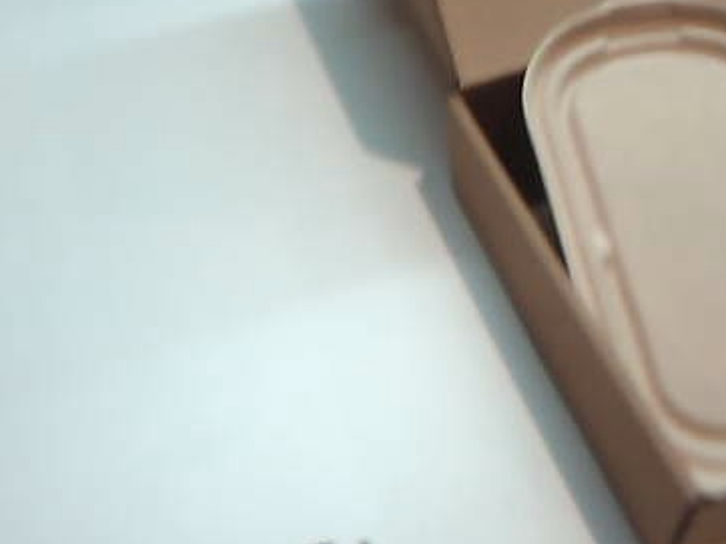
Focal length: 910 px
Operator: What depth does the camera see the point at (724, 187) at?
(A) 61.5 centimeters (B) 108.1 centimeters (C) 35.0 centimeters (D) 189.8 centimeters
Robot: C
Operator: Checking: how far is the paper box @ (576, 316) from my camera right now?
(A) 48.9 centimeters (B) 29.6 centimeters (C) 133.1 centimeters (D) 80.6 centimeters
Robot: B
Operator: Looking at this photo, what's the depth of the point at (516, 139)?
(A) 38.9 centimeters (B) 64.5 centimeters (C) 177.6 centimeters (D) 107.1 centimeters
Robot: A
Operator: How long would a straight line from the point at (123, 448) to the point at (724, 187) be?
(A) 25.1 centimeters (B) 51.5 centimeters (C) 105.6 centimeters
Robot: A
Operator: How far off is the point at (69, 464) from whoever took this picture?
(A) 50.6 centimeters (B) 34.8 centimeters
Robot: B
